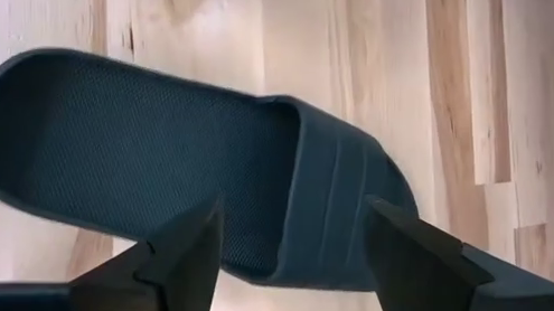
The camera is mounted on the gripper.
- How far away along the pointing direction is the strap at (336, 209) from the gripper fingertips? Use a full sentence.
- The fingertips would come level with the strap at (336, 209) after a forward move of 5.6cm.
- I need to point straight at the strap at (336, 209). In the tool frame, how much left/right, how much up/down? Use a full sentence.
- The in-plane displacement from the gripper axis to the strap at (336, 209) amounts to 2.3cm right and 3.0cm down.
